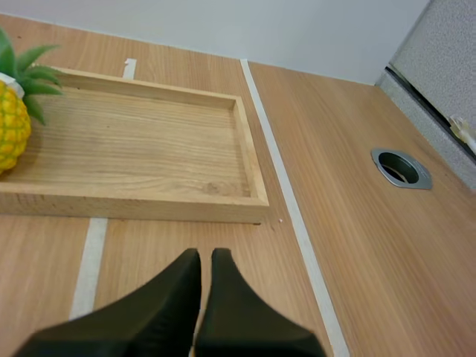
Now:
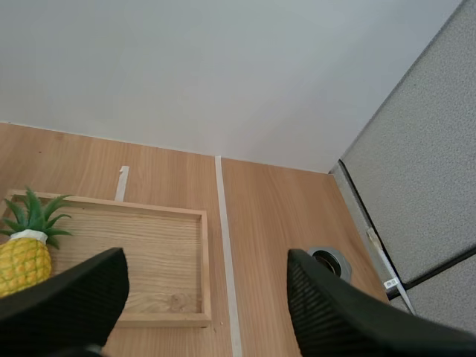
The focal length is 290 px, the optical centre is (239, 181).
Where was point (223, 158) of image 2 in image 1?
[250, 62]
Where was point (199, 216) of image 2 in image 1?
[232, 102]
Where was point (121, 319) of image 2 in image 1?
[140, 198]
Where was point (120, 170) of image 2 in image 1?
[126, 62]
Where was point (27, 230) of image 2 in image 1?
out of view
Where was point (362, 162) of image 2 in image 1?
[423, 55]
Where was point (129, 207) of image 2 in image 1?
[141, 85]
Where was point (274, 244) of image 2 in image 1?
[329, 143]
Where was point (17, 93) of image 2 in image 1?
out of view
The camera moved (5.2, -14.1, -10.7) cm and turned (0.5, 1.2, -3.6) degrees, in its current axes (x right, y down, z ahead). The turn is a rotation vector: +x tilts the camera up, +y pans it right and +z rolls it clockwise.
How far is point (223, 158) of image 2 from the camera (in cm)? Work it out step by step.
In image 1: (250, 62)
Lens distortion: small
Without the rotation = (250, 62) rotated by (-0.5, -1.2, 3.6) degrees = (251, 66)
Parallax in y = 66 − 158 = -92 px
Pixels from centre = 66 − 181 = -115 px
Depth = (focal length × move down − pixels from centre × move ahead) / parallax = (290 × (-14.1) − (-115) × (-10.7)) / (-92) = (-4089 − 1230.5) / (-92) = -5319.5 / (-92) = 57.8 cm
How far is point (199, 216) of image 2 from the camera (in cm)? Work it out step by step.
In image 1: (232, 102)
Lens distortion: small
Without the rotation = (232, 102) rotated by (-0.5, -1.2, 3.6) degrees = (231, 104)
Parallax in y = 104 − 216 = -112 px
Pixels from centre = 104 − 181 = -77 px
Depth = (focal length × move down − pixels from centre × move ahead) / parallax = (290 × (-14.1) − (-77) × (-10.7)) / (-112) = (-4089 − 823.9) / (-112) = -4912.9 / (-112) = 43.9 cm
